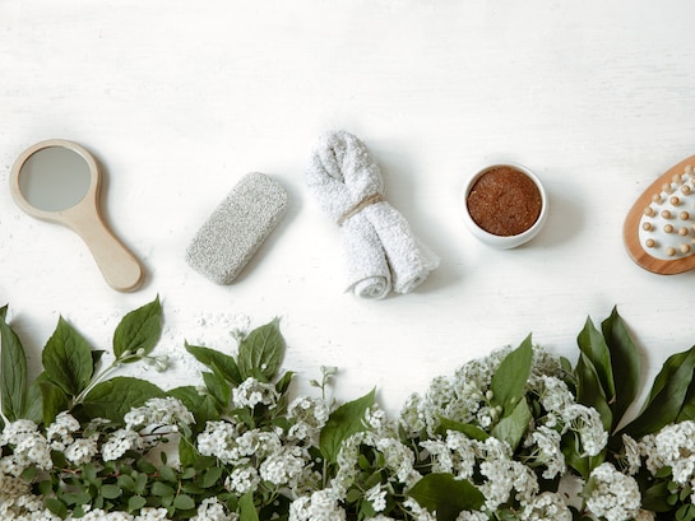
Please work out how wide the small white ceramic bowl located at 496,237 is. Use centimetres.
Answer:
6.7 cm
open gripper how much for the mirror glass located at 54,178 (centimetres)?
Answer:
5.8 cm
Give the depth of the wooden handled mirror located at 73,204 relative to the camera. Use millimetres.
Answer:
897 mm
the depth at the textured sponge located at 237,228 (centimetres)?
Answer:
89.1 cm
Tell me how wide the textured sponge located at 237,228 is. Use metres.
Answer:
0.046 m
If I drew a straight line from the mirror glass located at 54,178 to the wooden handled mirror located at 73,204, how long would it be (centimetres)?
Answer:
2.9 cm
